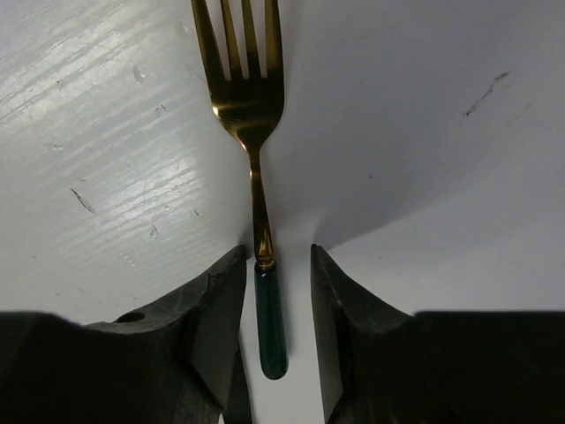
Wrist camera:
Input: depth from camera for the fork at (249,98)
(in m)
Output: 0.108 meters
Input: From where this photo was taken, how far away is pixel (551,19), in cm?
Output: 10.4 centimeters
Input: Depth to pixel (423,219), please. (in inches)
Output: 5.7 inches
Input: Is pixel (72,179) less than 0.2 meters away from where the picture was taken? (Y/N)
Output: Y
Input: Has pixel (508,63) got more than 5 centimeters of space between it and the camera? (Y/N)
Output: Y
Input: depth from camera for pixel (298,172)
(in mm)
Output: 127 millimeters
